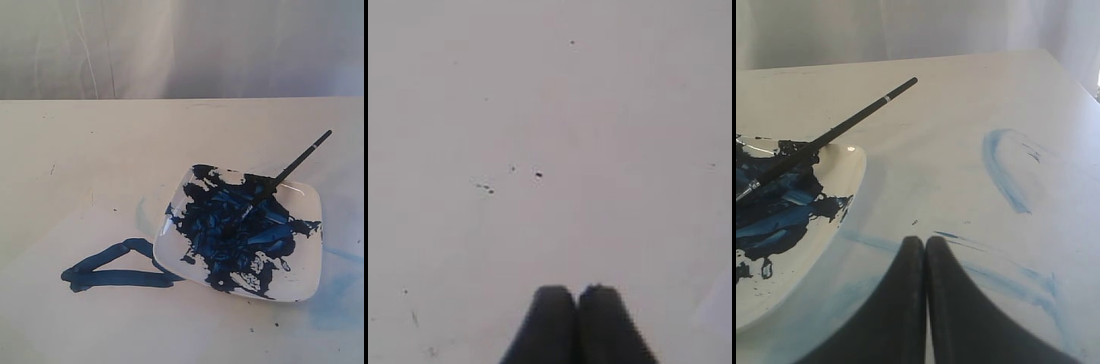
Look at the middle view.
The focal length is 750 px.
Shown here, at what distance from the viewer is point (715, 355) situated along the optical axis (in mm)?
266

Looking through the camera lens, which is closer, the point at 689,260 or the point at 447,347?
the point at 447,347

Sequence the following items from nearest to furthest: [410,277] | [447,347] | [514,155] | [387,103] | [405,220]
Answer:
[447,347] → [410,277] → [405,220] → [514,155] → [387,103]

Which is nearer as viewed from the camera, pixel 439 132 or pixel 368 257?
pixel 368 257

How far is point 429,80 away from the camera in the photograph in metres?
0.385

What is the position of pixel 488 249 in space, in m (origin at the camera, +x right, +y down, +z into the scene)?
(-0.024, 0.027, 0.304)

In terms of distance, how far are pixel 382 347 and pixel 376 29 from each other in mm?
207

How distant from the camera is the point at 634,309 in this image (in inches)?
11.08

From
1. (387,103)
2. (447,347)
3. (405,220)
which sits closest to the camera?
(447,347)

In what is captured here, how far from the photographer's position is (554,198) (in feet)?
1.058

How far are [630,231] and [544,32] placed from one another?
5.88 inches

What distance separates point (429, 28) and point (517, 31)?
49 mm

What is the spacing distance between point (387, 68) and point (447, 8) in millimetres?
62

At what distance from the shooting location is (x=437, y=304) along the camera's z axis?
28.6 cm

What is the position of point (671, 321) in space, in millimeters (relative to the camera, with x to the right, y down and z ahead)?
(44, 51, 277)

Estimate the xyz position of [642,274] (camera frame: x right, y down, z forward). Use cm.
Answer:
(3.6, 3.5, 29.3)

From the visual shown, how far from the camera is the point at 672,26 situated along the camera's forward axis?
1.347 feet

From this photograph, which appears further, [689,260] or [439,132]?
[439,132]

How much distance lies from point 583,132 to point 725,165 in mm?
66

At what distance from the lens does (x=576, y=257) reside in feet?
0.984

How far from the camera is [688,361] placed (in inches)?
10.42

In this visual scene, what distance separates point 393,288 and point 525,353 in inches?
8.17

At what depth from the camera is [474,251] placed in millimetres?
304
